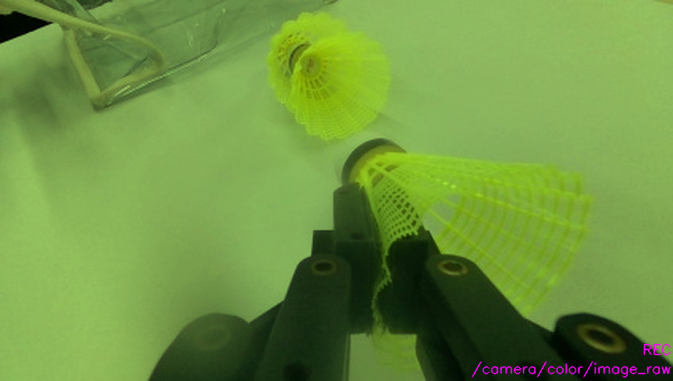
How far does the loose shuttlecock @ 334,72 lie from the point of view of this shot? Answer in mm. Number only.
235

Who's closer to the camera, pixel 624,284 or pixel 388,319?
pixel 388,319

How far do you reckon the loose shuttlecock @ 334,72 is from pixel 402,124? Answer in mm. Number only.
59

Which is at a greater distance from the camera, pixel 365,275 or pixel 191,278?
pixel 191,278

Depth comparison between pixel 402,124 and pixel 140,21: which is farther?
pixel 140,21

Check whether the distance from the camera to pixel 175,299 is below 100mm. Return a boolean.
False

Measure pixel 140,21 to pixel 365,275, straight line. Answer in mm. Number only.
445

